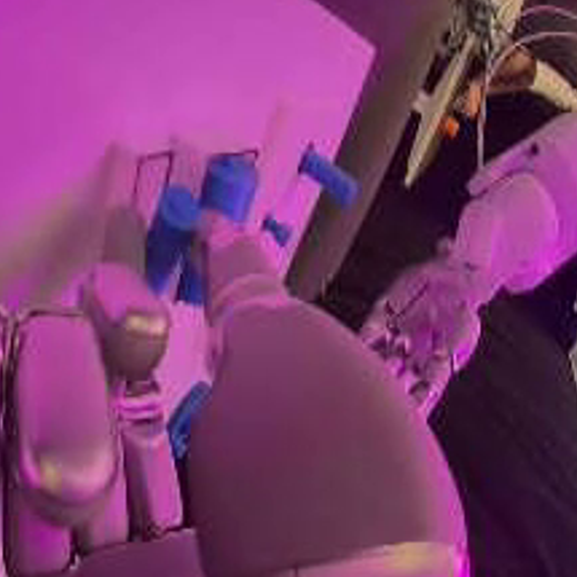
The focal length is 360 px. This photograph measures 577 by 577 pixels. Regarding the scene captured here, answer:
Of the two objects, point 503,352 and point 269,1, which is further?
point 503,352

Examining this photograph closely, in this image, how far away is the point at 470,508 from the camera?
1.076 meters

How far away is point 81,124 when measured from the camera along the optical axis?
10.0 cm

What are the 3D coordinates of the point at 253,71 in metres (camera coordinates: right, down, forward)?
(-0.013, -0.087, 0.171)

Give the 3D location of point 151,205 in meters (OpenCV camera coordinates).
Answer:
(-0.052, -0.027, 0.133)

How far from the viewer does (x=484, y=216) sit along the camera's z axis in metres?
0.350

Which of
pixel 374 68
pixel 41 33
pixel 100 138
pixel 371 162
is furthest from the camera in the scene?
pixel 371 162

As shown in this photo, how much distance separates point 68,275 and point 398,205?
2.075 meters

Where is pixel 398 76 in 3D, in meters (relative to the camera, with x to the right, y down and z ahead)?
(0.149, -0.214, 0.441)

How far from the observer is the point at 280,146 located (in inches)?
9.16

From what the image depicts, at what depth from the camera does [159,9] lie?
0.348 ft

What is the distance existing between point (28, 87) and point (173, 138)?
0.069 m

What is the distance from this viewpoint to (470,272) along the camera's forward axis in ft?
1.181

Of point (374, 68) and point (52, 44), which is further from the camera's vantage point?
point (374, 68)

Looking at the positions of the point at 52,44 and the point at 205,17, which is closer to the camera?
the point at 52,44

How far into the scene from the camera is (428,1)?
411 mm

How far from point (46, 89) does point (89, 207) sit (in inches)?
1.70

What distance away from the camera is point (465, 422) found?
131.4 cm

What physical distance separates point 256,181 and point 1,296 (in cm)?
11.3

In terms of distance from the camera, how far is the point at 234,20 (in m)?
0.142

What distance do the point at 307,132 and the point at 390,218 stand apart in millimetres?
1833

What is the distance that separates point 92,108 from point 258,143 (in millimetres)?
117

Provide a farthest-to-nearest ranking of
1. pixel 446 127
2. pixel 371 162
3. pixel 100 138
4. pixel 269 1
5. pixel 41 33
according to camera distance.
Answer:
1. pixel 446 127
2. pixel 371 162
3. pixel 269 1
4. pixel 100 138
5. pixel 41 33
